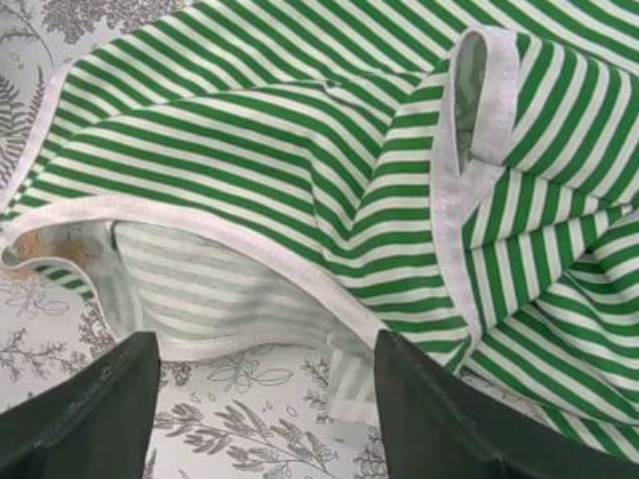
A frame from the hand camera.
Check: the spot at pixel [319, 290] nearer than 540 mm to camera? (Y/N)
Y
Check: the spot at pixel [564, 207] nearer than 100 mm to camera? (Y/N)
N
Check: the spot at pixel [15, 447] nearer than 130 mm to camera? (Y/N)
Y
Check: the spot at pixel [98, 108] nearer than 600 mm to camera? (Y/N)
Y
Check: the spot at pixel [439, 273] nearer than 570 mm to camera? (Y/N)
Y
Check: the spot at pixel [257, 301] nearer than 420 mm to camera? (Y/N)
Y
